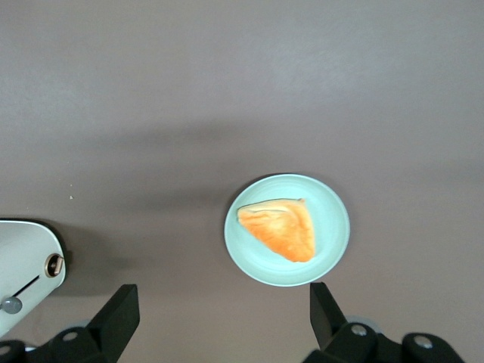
Right now, the toaster seen at column 26, row 262 is 16.9 in from the gripper tips.
In this image, the button seen at column 12, row 305 sits on the gripper's left.
The sideways correction needed to align the end effector with the green plate seen at column 332, row 228 is 6.0 in to the right.
Only counting the approach direction, the button seen at column 12, row 305 is forward of the fingertip plane by 8.4 in.
The fingertips would draw even with the green plate seen at column 332, row 228 after a forward move of 12.7 in.
